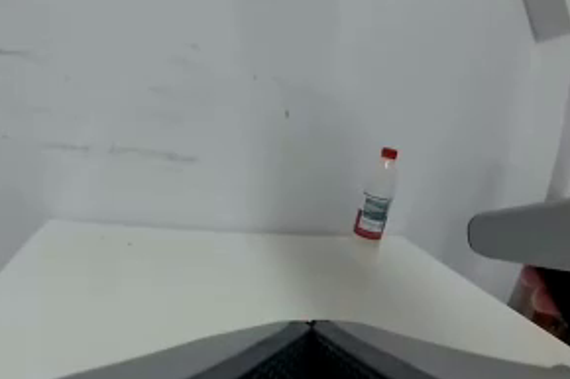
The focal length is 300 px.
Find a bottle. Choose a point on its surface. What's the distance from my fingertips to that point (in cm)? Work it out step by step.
Where the fingertips would meet: at (330, 302), depth ~ 11.0 cm
Bottle: at (380, 187), depth ~ 59.6 cm
Forward = object depth - fingertip depth = 59.6 - 11.0 = 48.6 cm
Right of the fingertips ~ 13.6 cm
Down from the fingertips ~ -1.0 cm
Total distance = sqrt(forward**2 + right**2 + down**2) = sqrt(48.6**2 + 13.6**2 + (-1.0)**2) = 50.5 cm
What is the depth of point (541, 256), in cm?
11.5
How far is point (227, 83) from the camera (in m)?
0.538
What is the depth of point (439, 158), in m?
0.782
